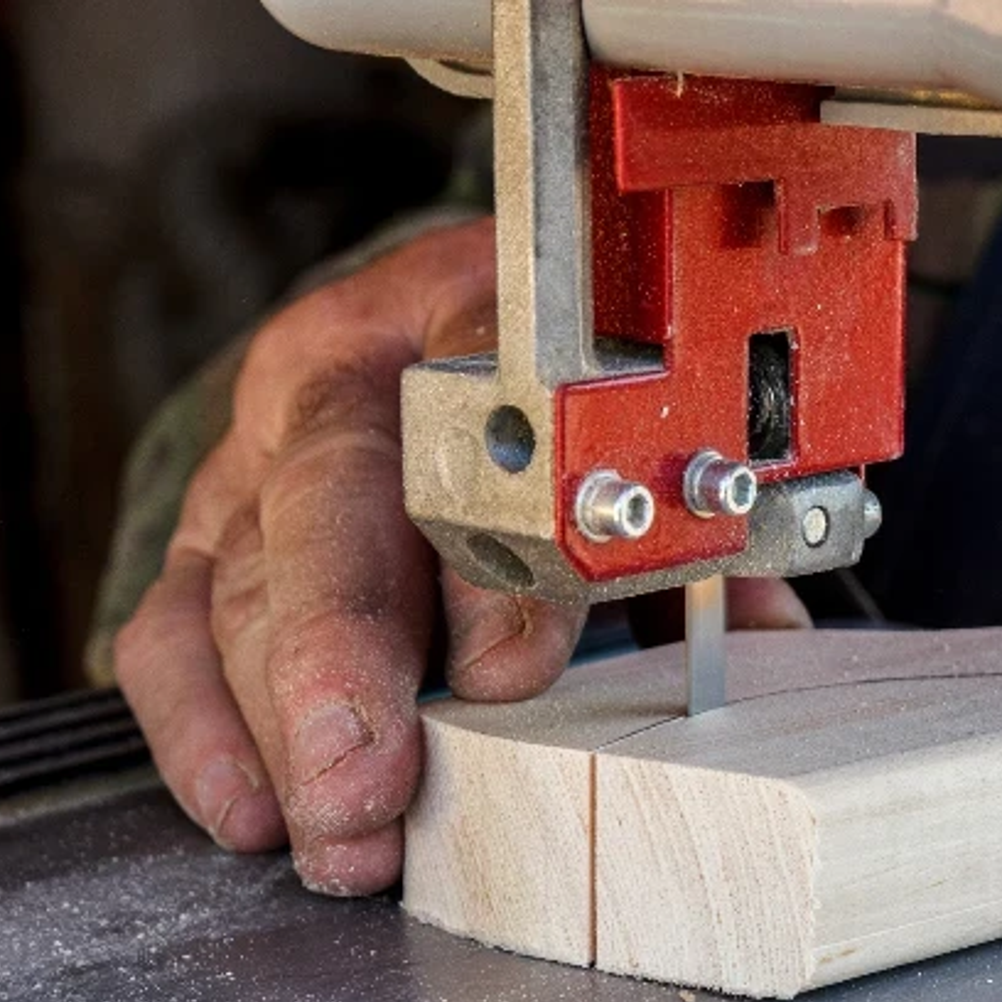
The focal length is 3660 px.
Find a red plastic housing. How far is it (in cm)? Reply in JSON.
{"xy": [723, 286], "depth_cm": 57.6}
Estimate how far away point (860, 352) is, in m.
0.601
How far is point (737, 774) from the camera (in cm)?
58.6
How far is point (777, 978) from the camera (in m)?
0.592
